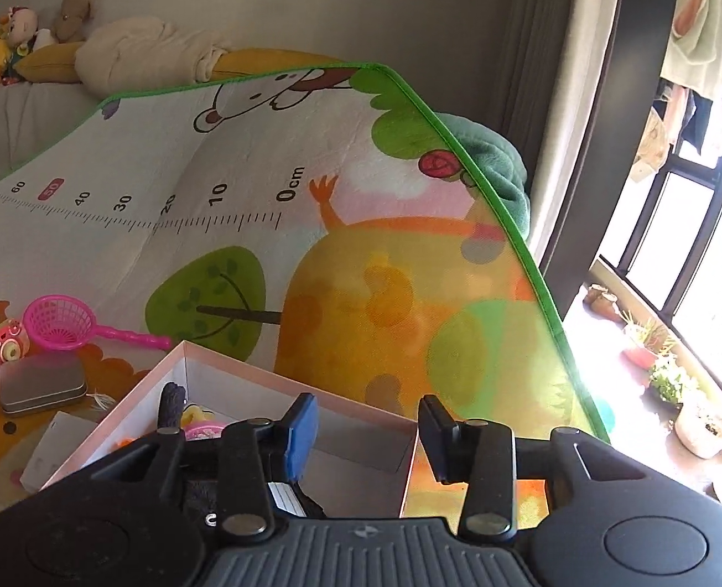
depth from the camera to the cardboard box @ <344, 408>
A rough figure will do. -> About 289 millimetres
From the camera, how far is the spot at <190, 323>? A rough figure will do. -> About 408 millimetres
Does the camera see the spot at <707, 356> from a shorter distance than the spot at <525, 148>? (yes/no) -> No
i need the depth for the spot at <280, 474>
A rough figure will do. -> About 96 millimetres
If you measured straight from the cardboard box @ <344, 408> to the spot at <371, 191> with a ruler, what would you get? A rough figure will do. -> About 206 millimetres
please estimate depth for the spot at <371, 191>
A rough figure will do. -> About 387 millimetres
